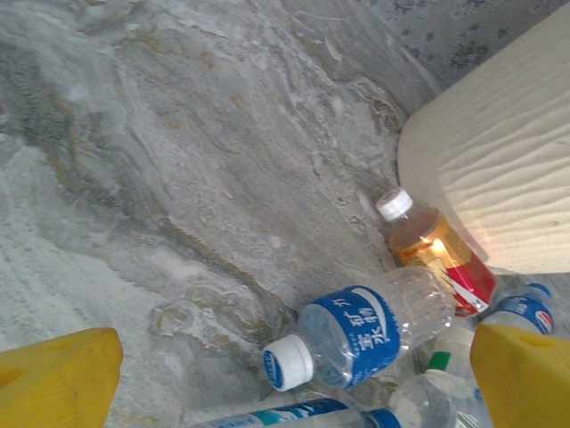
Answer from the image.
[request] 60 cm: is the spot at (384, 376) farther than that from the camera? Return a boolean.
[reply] False
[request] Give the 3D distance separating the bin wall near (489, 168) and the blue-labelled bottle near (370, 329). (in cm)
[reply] 17.4 cm.
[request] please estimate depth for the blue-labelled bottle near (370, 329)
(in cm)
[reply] 23.1 cm.
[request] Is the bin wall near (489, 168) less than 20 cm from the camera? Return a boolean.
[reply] False
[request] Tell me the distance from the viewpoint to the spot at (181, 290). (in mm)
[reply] 238 mm.
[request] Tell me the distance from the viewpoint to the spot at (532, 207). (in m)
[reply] 0.276 m.
